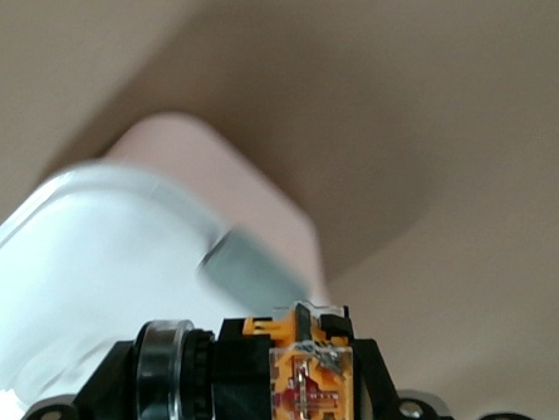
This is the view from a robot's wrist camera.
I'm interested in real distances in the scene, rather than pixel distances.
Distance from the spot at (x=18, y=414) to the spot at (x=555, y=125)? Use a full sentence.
A straight line from the spot at (x=555, y=125) to the spot at (x=18, y=414) would be 18.1 in long.

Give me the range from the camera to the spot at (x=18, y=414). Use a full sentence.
The estimated depth of the spot at (x=18, y=414) from the camera is 14.1 in.

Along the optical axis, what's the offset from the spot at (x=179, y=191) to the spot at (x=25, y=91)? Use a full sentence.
The front-to-back separation from the spot at (x=179, y=191) back to the spot at (x=25, y=91) is 5.2 in.

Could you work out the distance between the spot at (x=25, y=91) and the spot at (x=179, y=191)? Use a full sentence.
A string stretched from the spot at (x=25, y=91) to the spot at (x=179, y=191) would measure 8.6 in.

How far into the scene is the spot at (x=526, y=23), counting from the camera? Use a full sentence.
The camera's distance to the spot at (x=526, y=23) comes out to 13.1 in.

